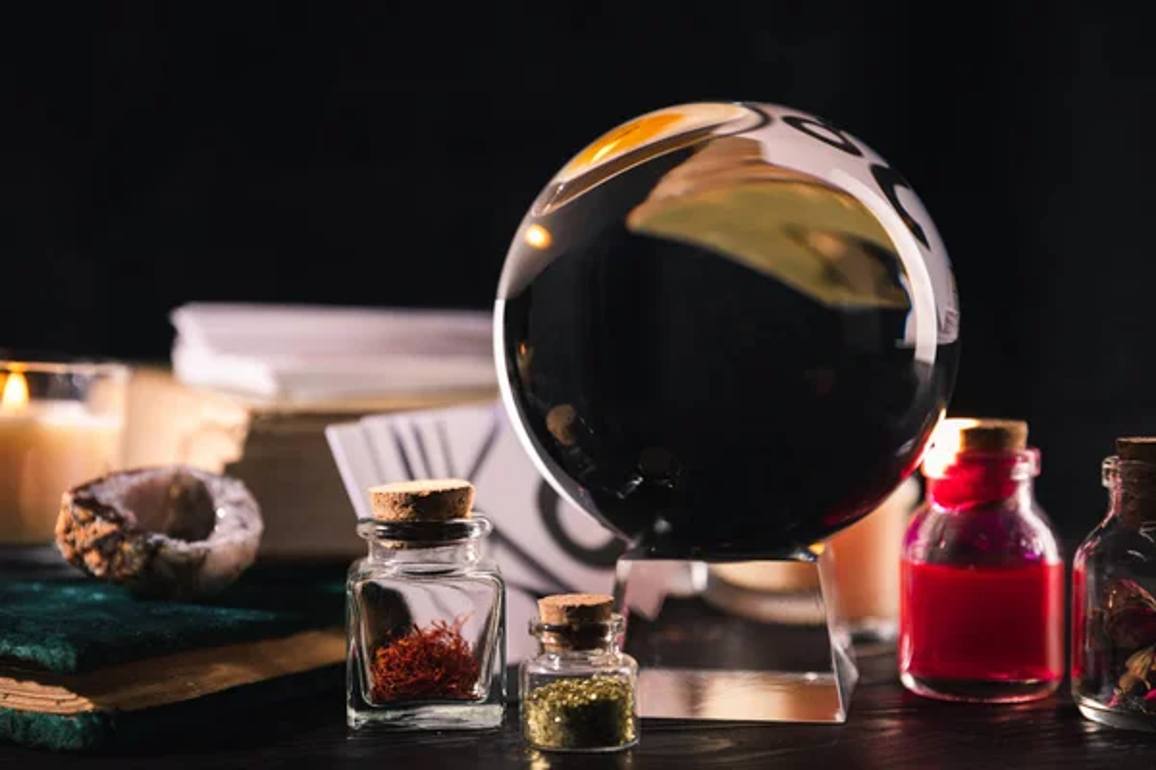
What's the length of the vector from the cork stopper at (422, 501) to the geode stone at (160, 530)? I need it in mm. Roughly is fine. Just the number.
100

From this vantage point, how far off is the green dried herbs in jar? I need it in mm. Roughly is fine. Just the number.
539

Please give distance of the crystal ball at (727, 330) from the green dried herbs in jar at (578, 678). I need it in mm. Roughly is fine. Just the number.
90

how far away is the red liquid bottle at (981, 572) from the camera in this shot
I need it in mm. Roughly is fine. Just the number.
590

